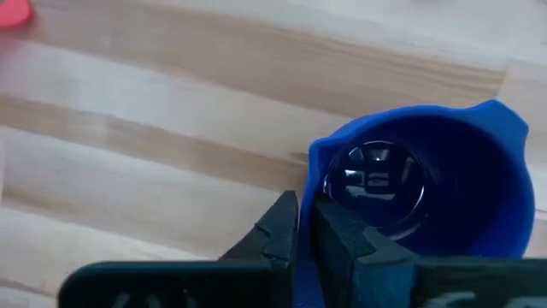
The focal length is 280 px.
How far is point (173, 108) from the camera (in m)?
0.134
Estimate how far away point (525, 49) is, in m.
0.125
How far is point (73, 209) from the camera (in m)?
0.144
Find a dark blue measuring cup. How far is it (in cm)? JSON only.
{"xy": [420, 165], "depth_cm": 13.0}
